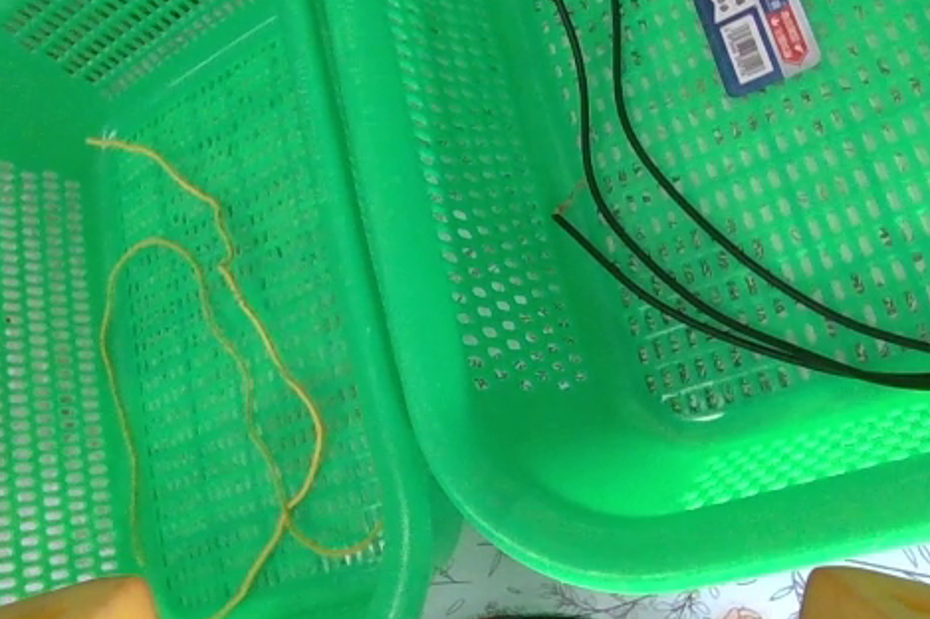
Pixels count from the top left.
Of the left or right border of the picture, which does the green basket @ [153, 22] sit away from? right
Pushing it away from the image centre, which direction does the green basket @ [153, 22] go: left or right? left
